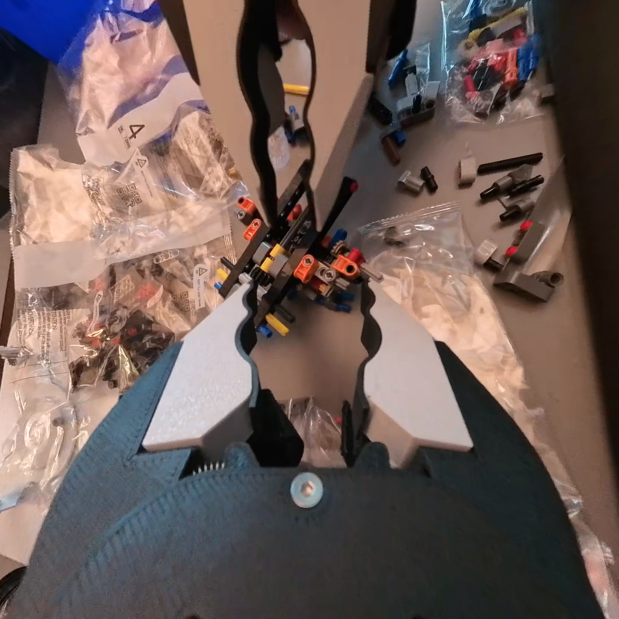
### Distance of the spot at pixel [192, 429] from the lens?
About 63 mm.

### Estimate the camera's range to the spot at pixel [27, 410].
About 222 mm.

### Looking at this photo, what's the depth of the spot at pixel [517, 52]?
About 158 mm.

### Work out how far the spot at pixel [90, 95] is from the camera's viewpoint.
About 247 mm.

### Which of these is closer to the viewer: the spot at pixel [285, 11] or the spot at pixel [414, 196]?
The spot at pixel [285, 11].

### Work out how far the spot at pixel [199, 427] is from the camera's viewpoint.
About 64 mm.

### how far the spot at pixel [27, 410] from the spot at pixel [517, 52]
About 446 mm.

